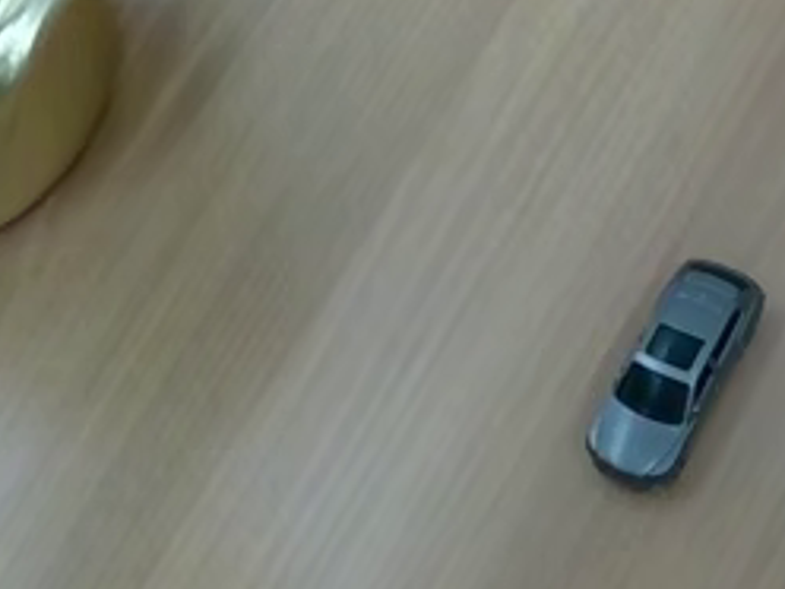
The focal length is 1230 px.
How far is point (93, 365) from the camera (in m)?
0.379
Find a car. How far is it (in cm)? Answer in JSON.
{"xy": [697, 334], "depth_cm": 32.8}
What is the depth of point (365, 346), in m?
0.367
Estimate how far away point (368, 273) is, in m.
0.374
